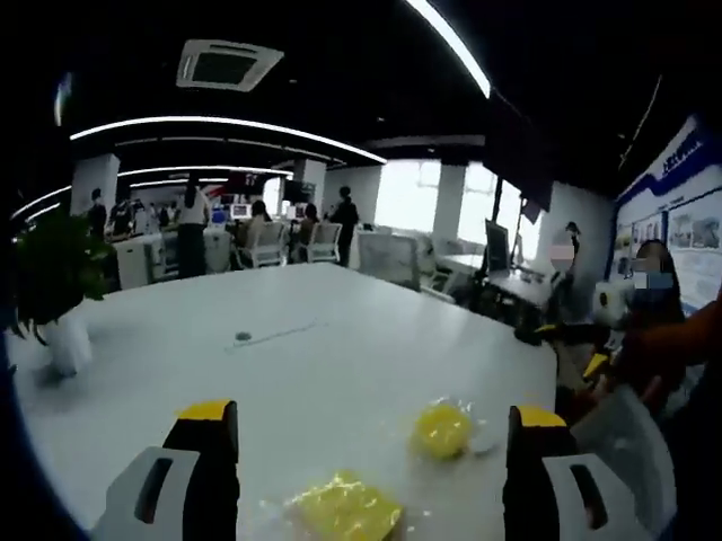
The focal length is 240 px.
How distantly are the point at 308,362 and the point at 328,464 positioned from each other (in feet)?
0.664

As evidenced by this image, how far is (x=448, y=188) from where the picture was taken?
3.170 m

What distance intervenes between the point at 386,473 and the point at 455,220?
3394 mm

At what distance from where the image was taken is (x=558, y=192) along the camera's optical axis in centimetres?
209.4

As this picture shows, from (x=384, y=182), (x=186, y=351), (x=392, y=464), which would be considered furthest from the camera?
(x=384, y=182)

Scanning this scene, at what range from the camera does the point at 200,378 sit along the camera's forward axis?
28.6cm

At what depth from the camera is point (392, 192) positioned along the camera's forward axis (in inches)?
150.27

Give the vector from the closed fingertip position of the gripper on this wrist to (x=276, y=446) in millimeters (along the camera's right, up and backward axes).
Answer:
(-112, -136, -99)

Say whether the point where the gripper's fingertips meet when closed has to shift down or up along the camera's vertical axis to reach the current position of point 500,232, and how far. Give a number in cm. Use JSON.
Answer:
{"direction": "up", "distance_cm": 27.8}

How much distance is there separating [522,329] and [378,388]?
491 mm

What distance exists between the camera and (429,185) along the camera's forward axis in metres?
3.357

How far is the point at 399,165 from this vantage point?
364.5 cm

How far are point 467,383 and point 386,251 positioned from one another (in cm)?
109.0

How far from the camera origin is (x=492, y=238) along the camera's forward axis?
0.805 metres

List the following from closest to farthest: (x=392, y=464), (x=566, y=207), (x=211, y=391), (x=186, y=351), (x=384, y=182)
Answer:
(x=392, y=464) < (x=211, y=391) < (x=186, y=351) < (x=566, y=207) < (x=384, y=182)

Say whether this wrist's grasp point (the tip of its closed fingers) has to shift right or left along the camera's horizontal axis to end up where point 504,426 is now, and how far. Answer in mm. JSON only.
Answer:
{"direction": "right", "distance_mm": 211}

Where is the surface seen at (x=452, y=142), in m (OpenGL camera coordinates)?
(1.085, 2.007, -2.654)

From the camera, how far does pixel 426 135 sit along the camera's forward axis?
9.271 feet

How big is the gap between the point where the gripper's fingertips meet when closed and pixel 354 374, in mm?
278

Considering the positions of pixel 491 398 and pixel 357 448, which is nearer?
pixel 357 448

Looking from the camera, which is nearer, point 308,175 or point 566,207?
point 566,207

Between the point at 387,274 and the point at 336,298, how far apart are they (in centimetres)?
77.0

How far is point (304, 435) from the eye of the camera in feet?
0.822

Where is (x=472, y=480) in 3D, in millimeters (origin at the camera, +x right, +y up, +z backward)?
(121, -232, -203)

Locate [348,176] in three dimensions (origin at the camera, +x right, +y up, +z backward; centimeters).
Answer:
(-50.1, 230.6, -442.0)

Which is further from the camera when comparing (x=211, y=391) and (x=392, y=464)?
(x=211, y=391)

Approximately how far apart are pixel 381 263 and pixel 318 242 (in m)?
1.387
